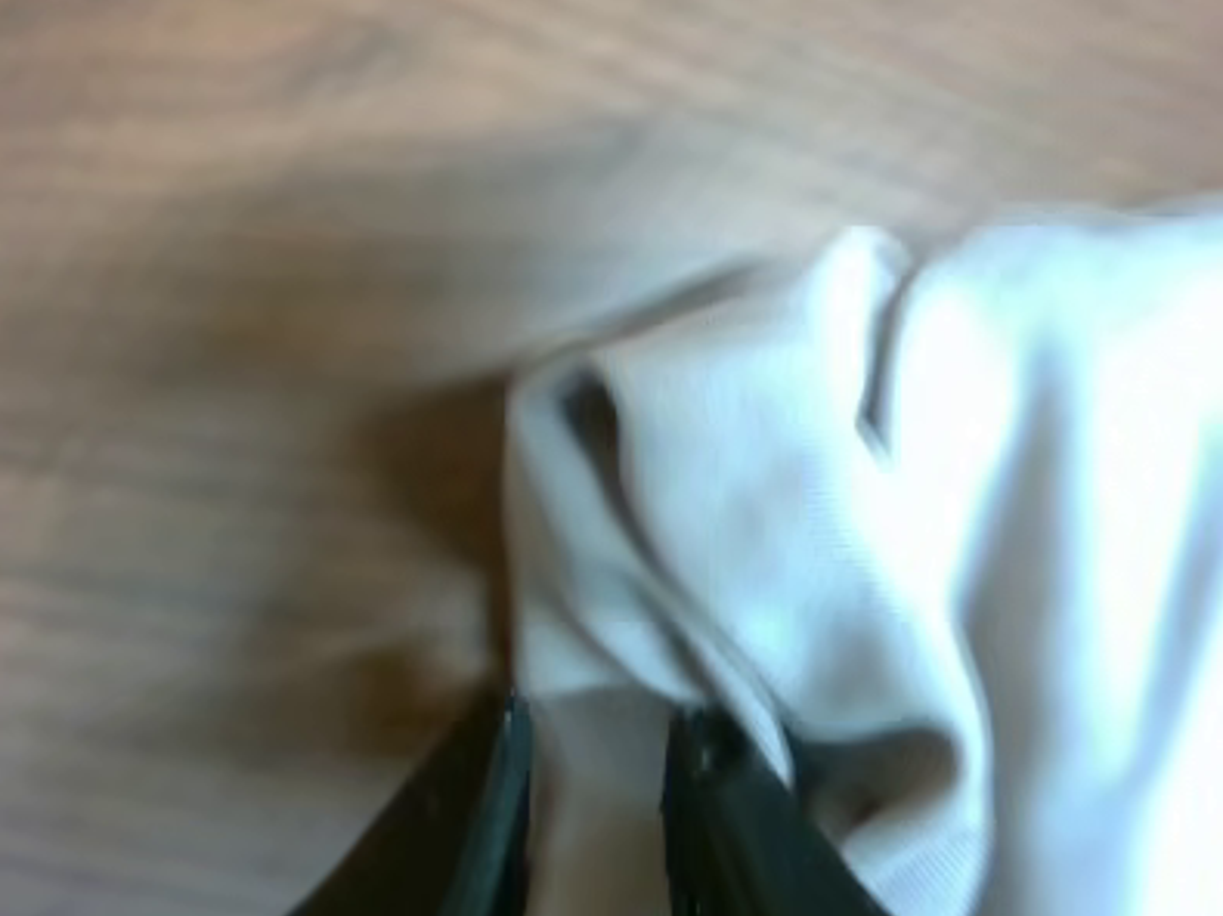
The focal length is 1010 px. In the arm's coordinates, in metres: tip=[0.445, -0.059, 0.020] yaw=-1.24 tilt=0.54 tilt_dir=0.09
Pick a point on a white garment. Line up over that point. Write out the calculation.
White garment: at (1088, 515)
Where the gripper would land: (572, 693)
Offset right in the image ≈ 0.068 m
Offset up in the image ≈ 0.021 m
Image right, in the arm's axes = (cos(yaw), sin(yaw)) = (cos(-1.24), sin(-1.24)) = (0.325, -0.946)
Image up, in the arm's axes = (-sin(yaw), cos(yaw)) = (0.946, 0.325)
Move = offset right × image right + offset up × image up = 0.068 × (0.325, -0.946) + 0.021 × (0.946, 0.325) = (0.042, -0.058) m
Target = tip + move = (0.445, -0.059) + (0.042, -0.058) = (0.487, -0.117) m
Length of the move = √(0.042² + (-0.058)²) = 0.072 m
Already lined up (within 0.02 m)? 0.072 ≥ 0.02, so no
